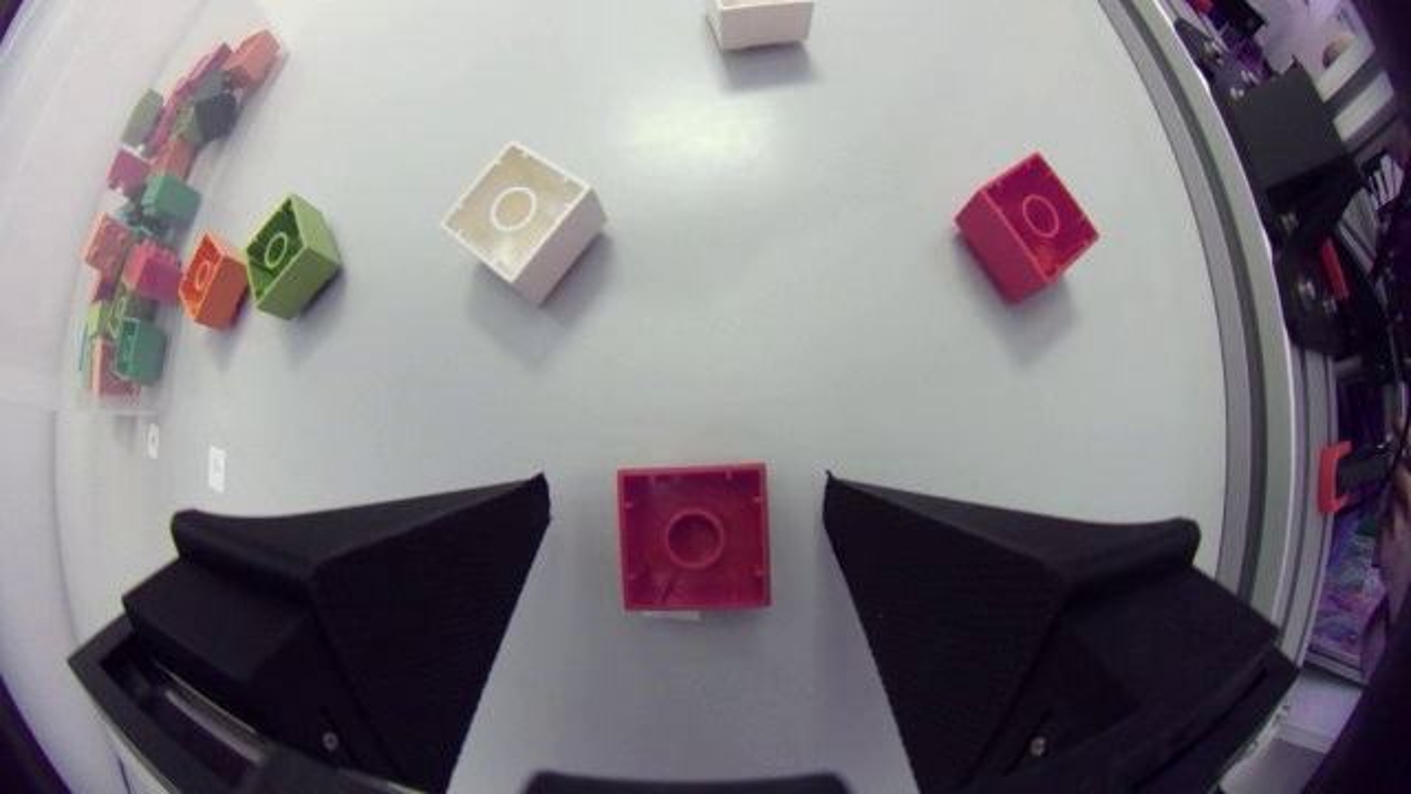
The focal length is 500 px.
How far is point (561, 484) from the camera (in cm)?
12.7
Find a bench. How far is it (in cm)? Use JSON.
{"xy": [838, 331], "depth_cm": 12.9}
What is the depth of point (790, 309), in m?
0.131
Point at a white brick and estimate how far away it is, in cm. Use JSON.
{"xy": [523, 217], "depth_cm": 12.1}
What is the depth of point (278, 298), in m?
0.130
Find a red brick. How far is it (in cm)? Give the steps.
Position in the image: (693, 537)
Opposite edges: (620, 541), (767, 535)
Span in the image = √((767 - 620)² + (541 - 535)²) = 147 px
Real span ≈ 3.2 cm
Distance = focal length · real span / span in the image = 500 · 3.2 / 147 = 10.9 cm
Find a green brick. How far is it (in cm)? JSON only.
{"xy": [289, 252], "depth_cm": 13.2}
